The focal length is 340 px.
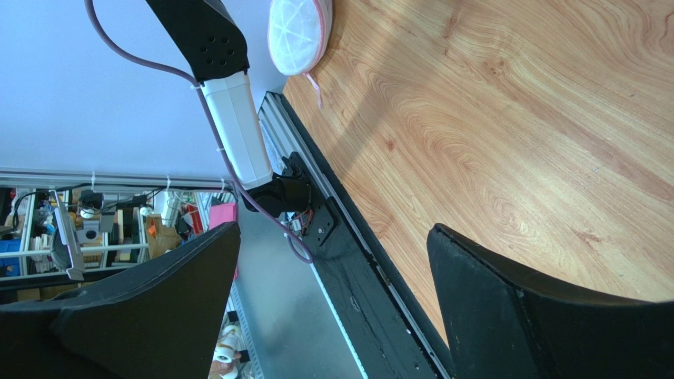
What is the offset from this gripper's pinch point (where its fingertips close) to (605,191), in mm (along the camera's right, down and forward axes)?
(235, -14, 139)

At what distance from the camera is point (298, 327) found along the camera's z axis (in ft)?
2.211

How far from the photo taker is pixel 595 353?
0.056 m

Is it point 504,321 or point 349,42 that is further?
point 349,42

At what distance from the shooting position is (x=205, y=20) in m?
0.320

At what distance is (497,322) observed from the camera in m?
0.084

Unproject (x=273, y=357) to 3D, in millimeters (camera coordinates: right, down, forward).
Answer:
(-132, 377, 754)

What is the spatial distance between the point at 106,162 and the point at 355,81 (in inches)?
23.70

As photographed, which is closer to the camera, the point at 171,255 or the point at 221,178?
the point at 171,255

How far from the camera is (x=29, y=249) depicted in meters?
3.577

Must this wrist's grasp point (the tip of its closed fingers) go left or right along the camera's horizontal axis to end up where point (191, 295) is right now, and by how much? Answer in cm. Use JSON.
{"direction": "left", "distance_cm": 4.1}

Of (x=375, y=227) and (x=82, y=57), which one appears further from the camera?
(x=82, y=57)

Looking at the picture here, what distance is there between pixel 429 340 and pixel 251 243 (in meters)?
0.546

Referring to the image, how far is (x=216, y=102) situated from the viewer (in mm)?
398

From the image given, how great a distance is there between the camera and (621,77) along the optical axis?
282 millimetres

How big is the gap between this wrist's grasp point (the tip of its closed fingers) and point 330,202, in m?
0.443

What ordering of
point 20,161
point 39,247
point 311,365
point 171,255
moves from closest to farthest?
point 171,255, point 311,365, point 20,161, point 39,247

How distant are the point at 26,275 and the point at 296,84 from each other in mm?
4582

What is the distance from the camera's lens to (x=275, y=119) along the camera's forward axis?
30.62 inches

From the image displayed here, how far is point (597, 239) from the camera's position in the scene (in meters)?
0.291

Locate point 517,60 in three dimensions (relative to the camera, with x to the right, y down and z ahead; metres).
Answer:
(0.193, -0.133, 0.351)

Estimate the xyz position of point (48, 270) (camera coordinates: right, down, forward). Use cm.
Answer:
(-322.5, 93.1, 380.8)

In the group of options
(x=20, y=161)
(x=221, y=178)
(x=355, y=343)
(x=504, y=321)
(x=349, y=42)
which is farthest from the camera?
(x=221, y=178)

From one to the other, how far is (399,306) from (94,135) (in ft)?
2.280

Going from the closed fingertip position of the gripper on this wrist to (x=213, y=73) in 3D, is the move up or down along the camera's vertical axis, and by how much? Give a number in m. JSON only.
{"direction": "up", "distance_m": 0.138}

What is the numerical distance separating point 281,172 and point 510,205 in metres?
0.482
